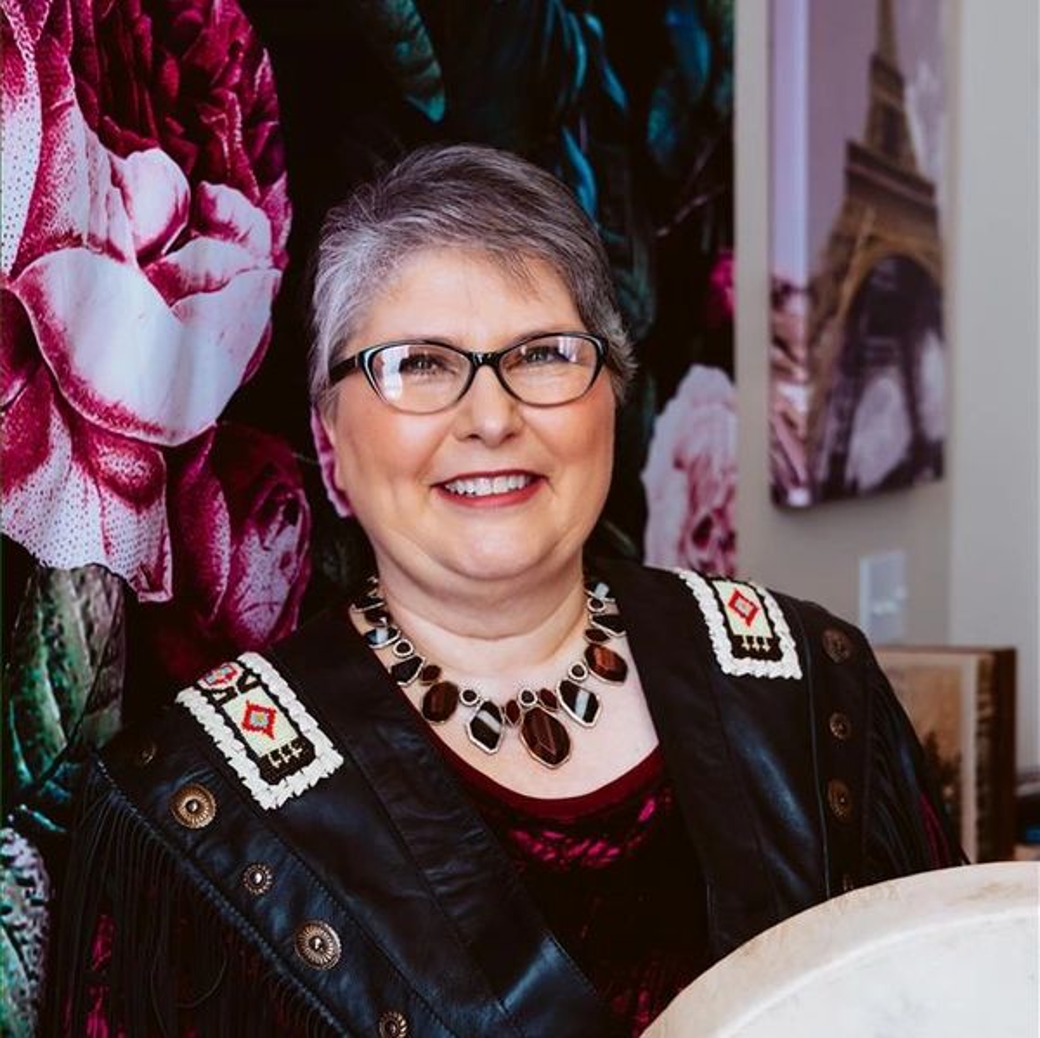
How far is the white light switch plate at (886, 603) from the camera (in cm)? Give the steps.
Opposite edges: (884, 551), (884, 644)
Actual size ≈ 14.1 cm
Size in pixels = 644 − 551 = 93 px
Focal length ≈ 1700 px
Distance = focal length × actual size ÷ size in pixels = 1700 × 14.1 ÷ 93 = 257.7 cm
